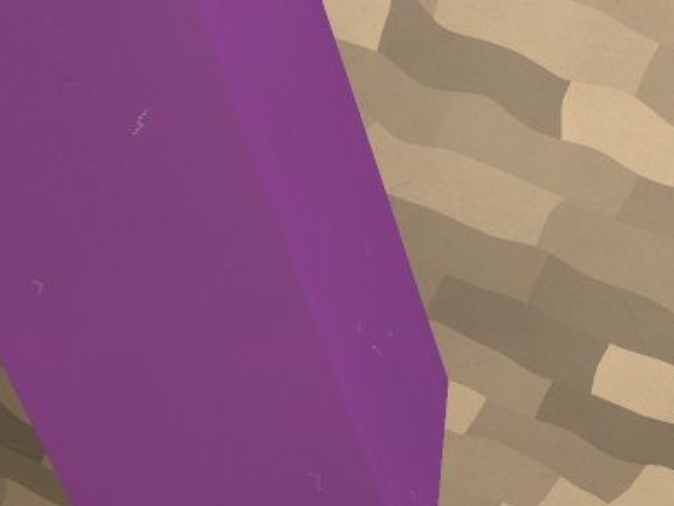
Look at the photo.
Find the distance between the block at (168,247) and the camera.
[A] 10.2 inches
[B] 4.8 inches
B
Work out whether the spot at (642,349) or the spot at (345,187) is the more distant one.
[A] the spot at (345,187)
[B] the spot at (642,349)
B
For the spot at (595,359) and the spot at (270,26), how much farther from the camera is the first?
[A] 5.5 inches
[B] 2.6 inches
B
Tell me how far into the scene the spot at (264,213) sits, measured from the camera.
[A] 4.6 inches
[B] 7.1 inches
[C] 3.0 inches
A
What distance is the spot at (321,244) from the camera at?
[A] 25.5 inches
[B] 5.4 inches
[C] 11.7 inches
B
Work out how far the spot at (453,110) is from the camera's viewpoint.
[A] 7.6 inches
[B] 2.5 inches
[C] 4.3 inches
A
